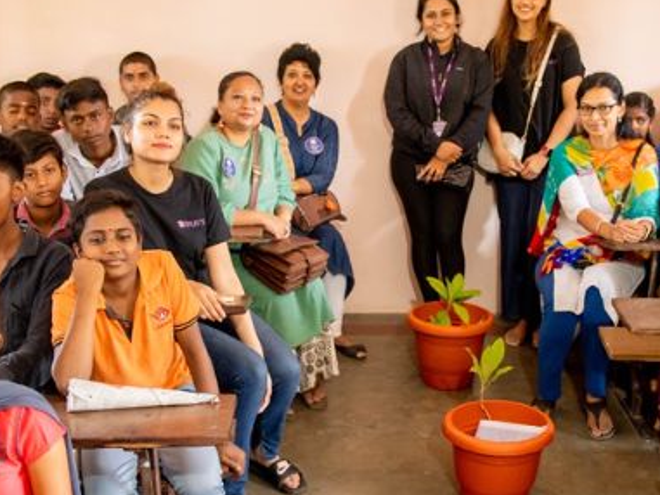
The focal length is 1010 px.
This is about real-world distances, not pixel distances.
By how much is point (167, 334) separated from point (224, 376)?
43 centimetres

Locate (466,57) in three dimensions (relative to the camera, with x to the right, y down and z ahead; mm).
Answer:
(683, -940, 5046)

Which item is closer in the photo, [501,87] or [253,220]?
[253,220]

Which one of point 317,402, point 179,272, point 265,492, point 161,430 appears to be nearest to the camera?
point 161,430

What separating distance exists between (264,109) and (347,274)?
0.92 m

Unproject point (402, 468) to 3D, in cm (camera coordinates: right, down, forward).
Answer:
(29, 89, 403)

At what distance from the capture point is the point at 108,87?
536 centimetres

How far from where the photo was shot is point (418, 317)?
480 cm

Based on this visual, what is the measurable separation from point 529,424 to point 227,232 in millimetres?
1301

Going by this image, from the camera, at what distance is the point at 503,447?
3434 mm

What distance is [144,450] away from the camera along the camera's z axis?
2681 millimetres

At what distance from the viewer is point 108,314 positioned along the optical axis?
2.98 metres

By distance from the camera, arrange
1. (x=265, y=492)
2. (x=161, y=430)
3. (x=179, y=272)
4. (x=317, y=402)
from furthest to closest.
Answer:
(x=317, y=402) → (x=265, y=492) → (x=179, y=272) → (x=161, y=430)

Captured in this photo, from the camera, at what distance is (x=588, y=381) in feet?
14.2

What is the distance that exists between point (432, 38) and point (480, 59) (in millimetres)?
274

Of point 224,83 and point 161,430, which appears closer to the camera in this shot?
point 161,430

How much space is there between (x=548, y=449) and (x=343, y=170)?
2.02 metres

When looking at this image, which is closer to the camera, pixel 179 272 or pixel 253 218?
pixel 179 272

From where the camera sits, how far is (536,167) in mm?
5098

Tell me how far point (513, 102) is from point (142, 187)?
2.33 metres

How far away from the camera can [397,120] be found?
5.06m

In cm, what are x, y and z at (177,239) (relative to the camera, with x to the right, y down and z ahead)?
(-53, -2, 356)

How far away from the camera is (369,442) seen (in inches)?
168
